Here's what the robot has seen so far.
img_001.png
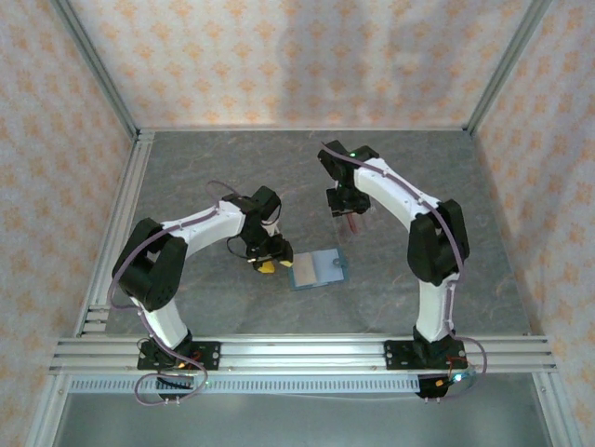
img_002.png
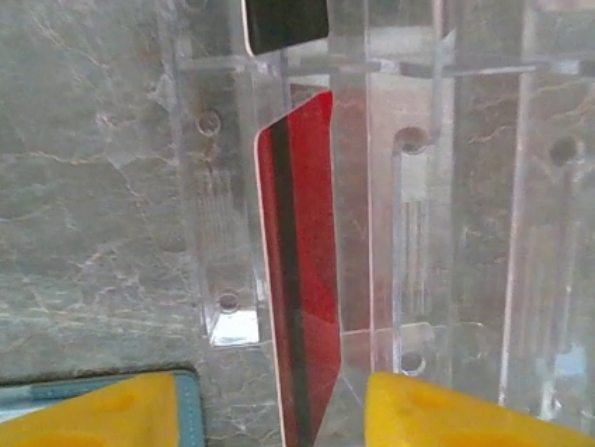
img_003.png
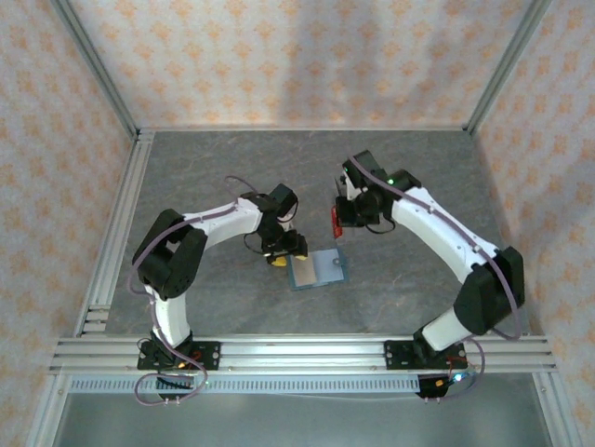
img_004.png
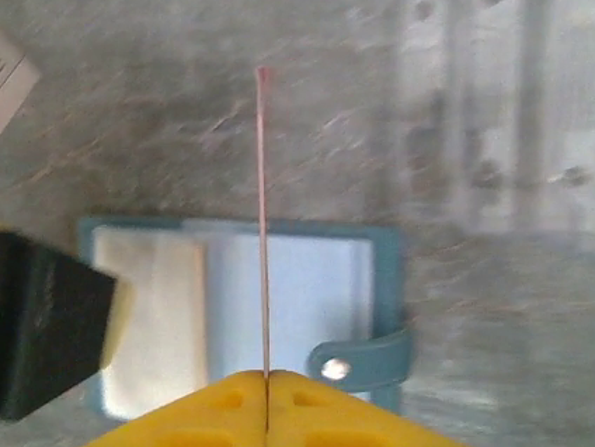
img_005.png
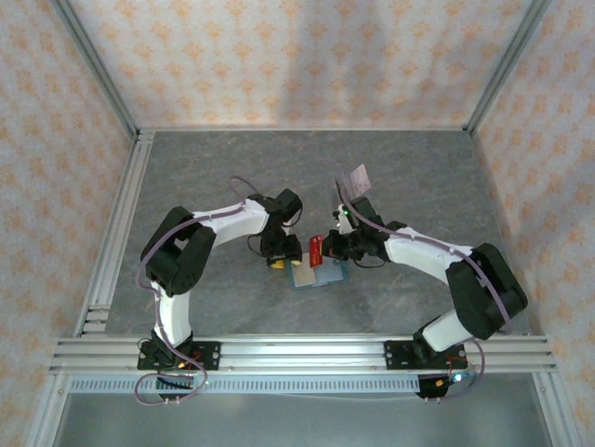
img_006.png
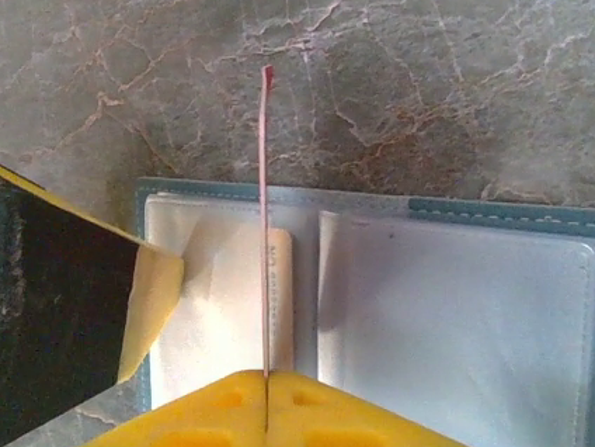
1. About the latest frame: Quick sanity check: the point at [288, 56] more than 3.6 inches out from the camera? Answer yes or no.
yes
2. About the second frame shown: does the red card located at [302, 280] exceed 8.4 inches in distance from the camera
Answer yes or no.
no
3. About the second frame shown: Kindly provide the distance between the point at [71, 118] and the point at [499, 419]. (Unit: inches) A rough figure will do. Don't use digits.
six inches
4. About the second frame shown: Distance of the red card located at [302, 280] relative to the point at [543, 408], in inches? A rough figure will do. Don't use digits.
six inches
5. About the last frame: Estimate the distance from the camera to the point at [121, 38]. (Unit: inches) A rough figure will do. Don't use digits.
seven inches
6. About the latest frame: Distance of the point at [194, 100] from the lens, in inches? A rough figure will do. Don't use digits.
seven inches
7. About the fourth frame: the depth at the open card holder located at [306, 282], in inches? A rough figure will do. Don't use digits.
ten inches
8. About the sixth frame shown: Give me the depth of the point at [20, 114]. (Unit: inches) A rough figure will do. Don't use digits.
nine inches
